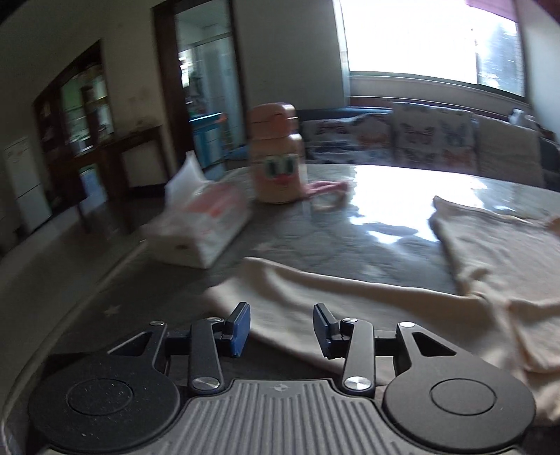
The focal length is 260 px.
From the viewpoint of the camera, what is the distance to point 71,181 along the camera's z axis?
9.156 feet

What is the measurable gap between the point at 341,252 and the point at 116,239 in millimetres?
2270

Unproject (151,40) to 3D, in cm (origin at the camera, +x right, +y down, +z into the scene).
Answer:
(-126.3, -197.4, 165.8)

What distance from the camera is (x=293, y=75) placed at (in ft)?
5.47

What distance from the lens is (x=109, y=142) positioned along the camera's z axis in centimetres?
181.5

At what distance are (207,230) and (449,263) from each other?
0.26 m

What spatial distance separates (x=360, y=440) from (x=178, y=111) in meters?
2.73

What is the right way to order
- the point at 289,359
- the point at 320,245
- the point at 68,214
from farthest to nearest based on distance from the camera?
the point at 68,214, the point at 320,245, the point at 289,359

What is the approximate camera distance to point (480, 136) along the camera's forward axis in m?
1.30

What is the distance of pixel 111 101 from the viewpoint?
211.2 cm

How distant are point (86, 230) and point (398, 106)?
3034mm

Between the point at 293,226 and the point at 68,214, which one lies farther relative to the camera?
the point at 68,214

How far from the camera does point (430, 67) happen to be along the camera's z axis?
1.81 meters

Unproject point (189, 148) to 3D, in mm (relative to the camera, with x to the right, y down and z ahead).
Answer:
(-963, -1013, 2437)

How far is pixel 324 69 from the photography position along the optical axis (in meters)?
1.59

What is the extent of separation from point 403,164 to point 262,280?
1.62 meters

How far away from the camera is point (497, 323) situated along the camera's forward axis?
150 millimetres

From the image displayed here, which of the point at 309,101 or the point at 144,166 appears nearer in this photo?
the point at 309,101

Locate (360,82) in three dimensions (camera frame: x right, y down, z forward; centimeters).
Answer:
(73.7, -155.0, 203.1)

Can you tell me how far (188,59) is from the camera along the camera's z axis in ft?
9.89

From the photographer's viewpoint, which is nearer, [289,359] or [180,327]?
[289,359]

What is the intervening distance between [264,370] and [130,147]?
2.41m

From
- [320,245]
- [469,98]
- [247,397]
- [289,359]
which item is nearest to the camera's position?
[247,397]
